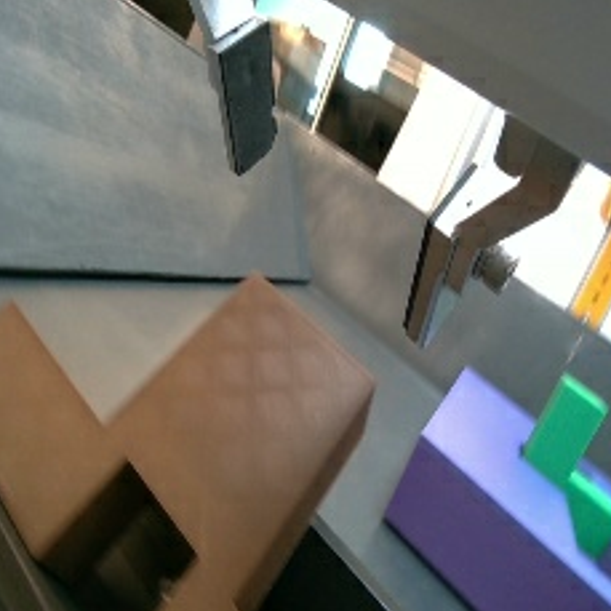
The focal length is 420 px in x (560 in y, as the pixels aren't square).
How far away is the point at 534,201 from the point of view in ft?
0.311

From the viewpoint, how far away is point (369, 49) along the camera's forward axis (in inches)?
96.40

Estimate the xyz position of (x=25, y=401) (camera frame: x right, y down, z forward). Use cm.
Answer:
(-9.2, 2.4, 13.6)

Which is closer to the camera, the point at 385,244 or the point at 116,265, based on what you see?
the point at 116,265

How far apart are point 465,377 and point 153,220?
32.2 centimetres

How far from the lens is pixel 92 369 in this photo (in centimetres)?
23.7

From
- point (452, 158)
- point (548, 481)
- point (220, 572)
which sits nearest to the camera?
point (220, 572)

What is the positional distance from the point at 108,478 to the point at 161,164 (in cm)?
30.5

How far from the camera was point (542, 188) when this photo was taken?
92mm

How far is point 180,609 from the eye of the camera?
109 mm

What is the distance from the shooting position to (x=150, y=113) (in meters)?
0.389

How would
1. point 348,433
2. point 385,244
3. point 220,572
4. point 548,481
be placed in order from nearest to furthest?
point 220,572, point 348,433, point 548,481, point 385,244

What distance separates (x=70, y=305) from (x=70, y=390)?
15.4cm

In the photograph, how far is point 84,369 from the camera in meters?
0.233

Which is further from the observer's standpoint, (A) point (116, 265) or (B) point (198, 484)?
(A) point (116, 265)

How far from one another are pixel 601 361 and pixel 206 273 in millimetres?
454

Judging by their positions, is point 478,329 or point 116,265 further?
point 478,329

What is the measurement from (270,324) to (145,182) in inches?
10.16

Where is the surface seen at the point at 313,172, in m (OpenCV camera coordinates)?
(0.012, -0.151, 0.630)

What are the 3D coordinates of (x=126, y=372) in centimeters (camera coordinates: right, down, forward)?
(-10.8, 3.0, 25.1)

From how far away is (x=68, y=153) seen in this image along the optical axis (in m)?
0.304

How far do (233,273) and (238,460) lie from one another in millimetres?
333

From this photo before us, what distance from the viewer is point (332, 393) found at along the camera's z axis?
0.471ft
